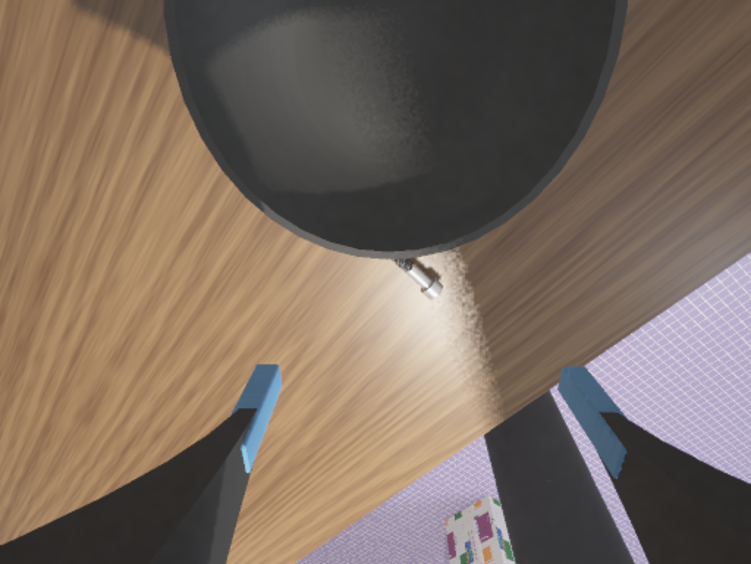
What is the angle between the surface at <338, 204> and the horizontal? 51°
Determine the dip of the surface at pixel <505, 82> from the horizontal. 33°
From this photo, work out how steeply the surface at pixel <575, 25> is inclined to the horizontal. 62°
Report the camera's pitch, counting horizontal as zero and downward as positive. 61°
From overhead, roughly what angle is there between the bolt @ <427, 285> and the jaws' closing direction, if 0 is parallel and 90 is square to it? 44°
